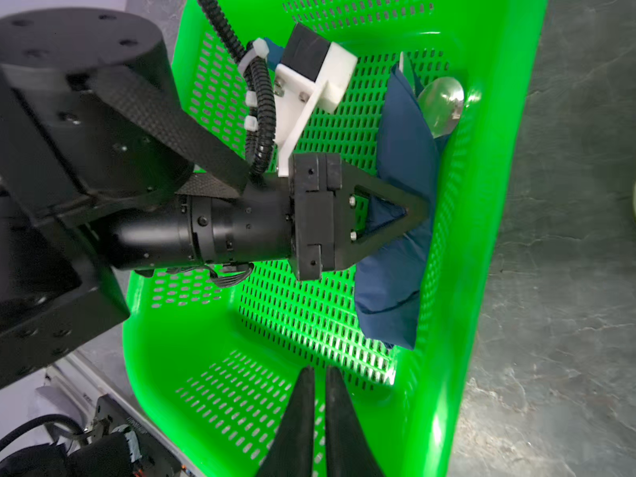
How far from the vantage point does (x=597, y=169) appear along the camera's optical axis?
0.171 m

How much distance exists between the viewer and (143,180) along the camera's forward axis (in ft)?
0.387

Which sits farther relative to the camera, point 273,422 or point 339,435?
point 273,422

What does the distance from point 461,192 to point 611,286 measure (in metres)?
0.132

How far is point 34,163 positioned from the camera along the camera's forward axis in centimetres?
9.8

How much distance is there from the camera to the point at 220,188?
14.2 centimetres

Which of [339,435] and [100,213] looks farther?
[100,213]

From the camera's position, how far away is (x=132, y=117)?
0.095m

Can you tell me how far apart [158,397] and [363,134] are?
270 mm

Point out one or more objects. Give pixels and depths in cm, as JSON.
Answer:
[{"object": "roll", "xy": [394, 264], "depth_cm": 19.2}, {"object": "shiny spoon bowl", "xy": [441, 103], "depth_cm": 19.4}]

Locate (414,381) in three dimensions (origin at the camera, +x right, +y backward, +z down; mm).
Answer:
(54, -153, 75)

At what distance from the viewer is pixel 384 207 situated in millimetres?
192

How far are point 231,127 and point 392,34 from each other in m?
0.178

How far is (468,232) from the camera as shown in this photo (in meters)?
0.118

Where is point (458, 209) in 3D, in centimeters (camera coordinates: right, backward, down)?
(6.4, -12.2, -1.3)

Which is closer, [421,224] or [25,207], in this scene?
[25,207]

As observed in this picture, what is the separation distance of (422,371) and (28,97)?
186 mm

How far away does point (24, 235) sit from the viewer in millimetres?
110
